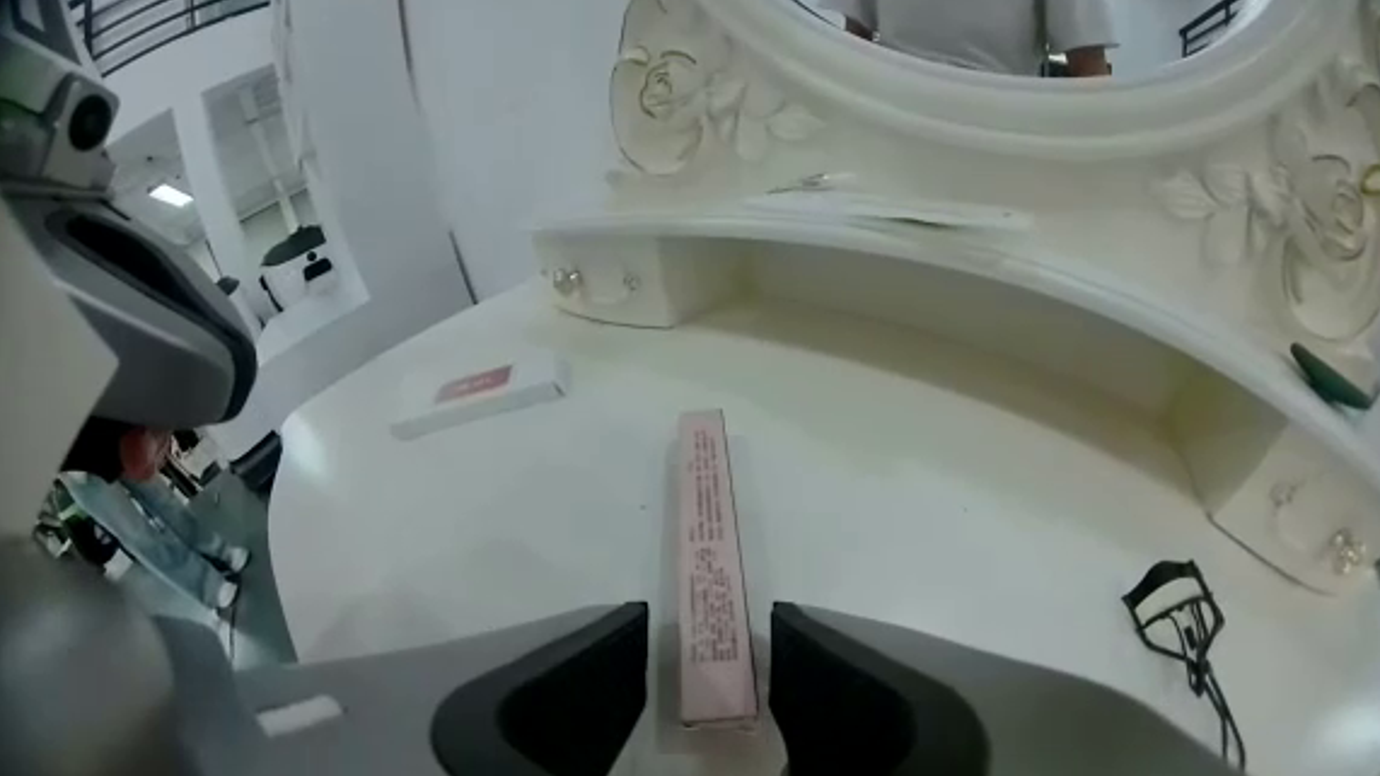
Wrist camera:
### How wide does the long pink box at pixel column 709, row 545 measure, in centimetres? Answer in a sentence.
The long pink box at pixel column 709, row 545 has a width of 2.2 centimetres.

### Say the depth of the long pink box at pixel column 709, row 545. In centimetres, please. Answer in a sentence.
The distance from the camera to the long pink box at pixel column 709, row 545 is 11.5 centimetres.

